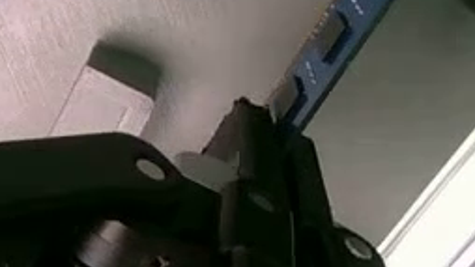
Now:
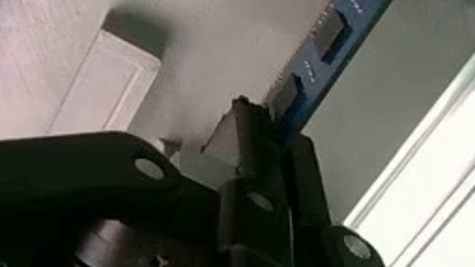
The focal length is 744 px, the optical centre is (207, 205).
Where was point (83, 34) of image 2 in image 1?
[67, 69]
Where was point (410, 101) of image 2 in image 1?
[434, 142]
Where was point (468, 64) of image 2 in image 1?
out of view
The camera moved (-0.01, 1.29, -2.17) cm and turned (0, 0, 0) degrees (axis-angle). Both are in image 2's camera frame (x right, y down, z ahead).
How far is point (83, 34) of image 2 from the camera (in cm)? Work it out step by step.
Same point in image 1: (67, 69)
Lens distortion: small
Without the rotation = (67, 69) rotated by (0, 0, 0) degrees = (67, 69)
Shift in y = 69 - 34 = 35 px
Pixels from centre = 69 - 205 = -136 px
Depth = (focal length × move down - pixels from centre × move ahead) / shift = (744 × 1.29 - (-136) × (-2.17)) / 35 = (959.76 - 295.12) / 35 = 664.64 / 35 = 19.0 cm
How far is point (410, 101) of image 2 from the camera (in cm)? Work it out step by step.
Same point in image 1: (434, 142)
Lens distortion: small
Without the rotation = (434, 142) rotated by (0, 0, 0) degrees = (434, 142)
Shift in y = 142 - 101 = 41 px
Pixels from centre = 142 - 205 = -63 px
Depth = (focal length × move down - pixels from centre × move ahead) / shift = (744 × 1.29 - (-63) × (-2.17)) / 41 = (959.76 - 136.71) / 41 = 823.05 / 41 = 20.1 cm
